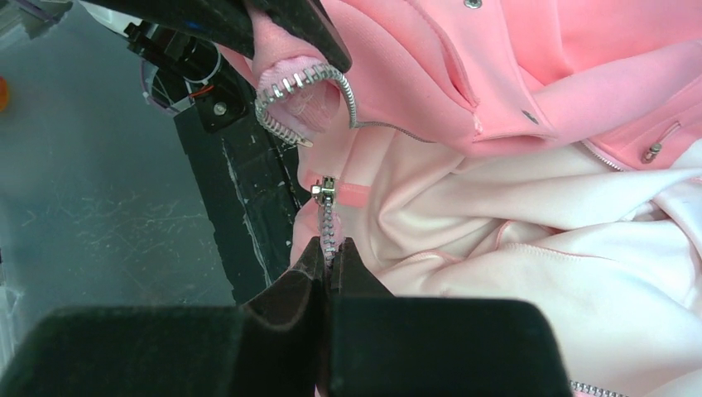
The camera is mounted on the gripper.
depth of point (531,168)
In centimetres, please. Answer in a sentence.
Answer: From the lens, point (531,168) is about 35.8 centimetres away.
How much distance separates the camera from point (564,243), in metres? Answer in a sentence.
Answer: Point (564,243) has a depth from the camera of 0.323 metres.
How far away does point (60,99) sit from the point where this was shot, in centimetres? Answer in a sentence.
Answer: Measured from the camera, point (60,99) is 59.7 centimetres away.
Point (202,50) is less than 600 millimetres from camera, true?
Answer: Yes
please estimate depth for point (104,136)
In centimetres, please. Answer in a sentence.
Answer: The distance between the lens and point (104,136) is 55.8 centimetres.
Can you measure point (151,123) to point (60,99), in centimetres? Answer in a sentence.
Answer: In the real scene, point (151,123) and point (60,99) are separated by 20.7 centimetres, point to point.
